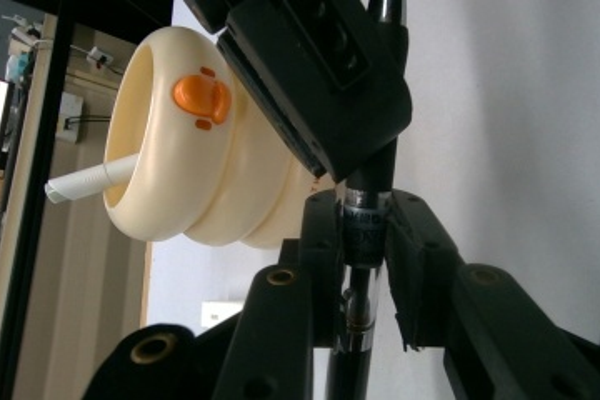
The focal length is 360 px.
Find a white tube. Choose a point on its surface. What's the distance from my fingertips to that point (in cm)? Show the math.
Where the fingertips would meet: at (354, 224), depth ≈ 11.4 cm
White tube: at (85, 182), depth ≈ 17.5 cm
Ahead = object depth − fingertip depth = 17.5 − 11.4 = 6.1 cm
Right of the fingertips ≈ -12.5 cm
Down from the fingertips ≈ -1.6 cm
Straight-line distance = √(ahead² + right² + down²) = √(6.1² + (-12.5)² + (-1.6)²) = 14.0 cm
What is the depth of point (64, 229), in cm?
128.1
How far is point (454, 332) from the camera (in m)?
0.072
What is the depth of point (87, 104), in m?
1.353
